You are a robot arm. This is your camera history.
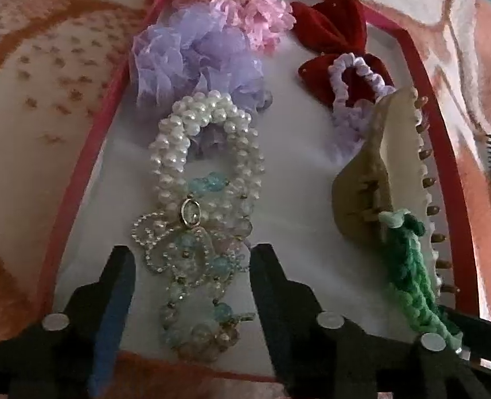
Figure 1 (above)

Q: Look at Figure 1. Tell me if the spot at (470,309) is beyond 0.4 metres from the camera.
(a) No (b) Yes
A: (a) No
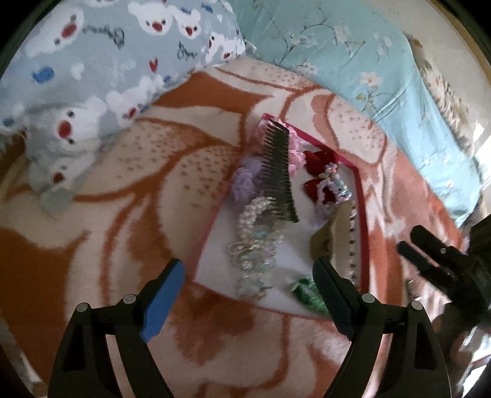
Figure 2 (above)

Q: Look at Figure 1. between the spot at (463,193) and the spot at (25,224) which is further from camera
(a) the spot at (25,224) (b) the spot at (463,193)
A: (b) the spot at (463,193)
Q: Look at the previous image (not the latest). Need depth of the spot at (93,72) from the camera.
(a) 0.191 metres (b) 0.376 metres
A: (a) 0.191 metres
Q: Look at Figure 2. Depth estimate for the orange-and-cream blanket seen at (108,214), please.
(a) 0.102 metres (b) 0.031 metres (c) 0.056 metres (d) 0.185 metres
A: (d) 0.185 metres
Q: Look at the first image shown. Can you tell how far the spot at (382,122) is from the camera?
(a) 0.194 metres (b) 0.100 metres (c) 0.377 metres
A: (a) 0.194 metres
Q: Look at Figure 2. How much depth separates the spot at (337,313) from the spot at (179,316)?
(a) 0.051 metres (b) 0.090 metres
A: (b) 0.090 metres
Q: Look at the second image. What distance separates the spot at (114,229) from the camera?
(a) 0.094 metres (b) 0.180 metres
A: (b) 0.180 metres
